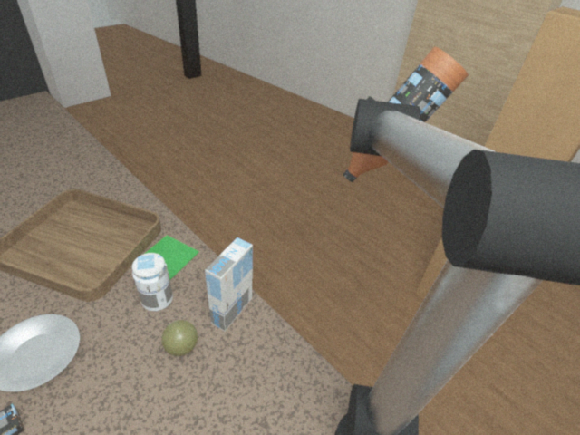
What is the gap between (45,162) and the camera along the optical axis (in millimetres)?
1174

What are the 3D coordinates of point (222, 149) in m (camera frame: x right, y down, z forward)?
(-0.489, -0.495, 2.784)

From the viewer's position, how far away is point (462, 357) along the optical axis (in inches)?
13.49

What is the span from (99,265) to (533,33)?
228.4 centimetres

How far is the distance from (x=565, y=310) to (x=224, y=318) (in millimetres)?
1912

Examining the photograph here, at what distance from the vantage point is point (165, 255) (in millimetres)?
928

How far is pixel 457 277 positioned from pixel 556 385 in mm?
1780

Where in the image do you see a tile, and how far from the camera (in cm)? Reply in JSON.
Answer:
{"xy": [173, 254], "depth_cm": 93.2}

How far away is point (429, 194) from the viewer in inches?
14.12

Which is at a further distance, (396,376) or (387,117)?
(387,117)

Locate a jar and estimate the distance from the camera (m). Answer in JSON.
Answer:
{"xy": [152, 281], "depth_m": 0.749}

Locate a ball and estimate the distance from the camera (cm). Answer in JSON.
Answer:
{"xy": [179, 338], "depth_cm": 70.4}

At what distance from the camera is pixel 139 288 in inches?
30.16

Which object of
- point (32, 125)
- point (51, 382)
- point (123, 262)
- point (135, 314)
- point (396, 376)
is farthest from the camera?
point (32, 125)

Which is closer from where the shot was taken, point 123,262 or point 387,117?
point 387,117

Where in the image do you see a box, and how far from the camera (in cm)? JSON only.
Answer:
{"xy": [229, 283], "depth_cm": 71.6}

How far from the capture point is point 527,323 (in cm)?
183.5

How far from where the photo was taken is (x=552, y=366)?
5.502 ft

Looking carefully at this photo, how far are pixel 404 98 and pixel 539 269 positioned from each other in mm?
601

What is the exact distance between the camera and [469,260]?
23.7 centimetres

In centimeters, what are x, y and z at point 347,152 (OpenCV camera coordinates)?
(43.0, -48.4, 287.0)
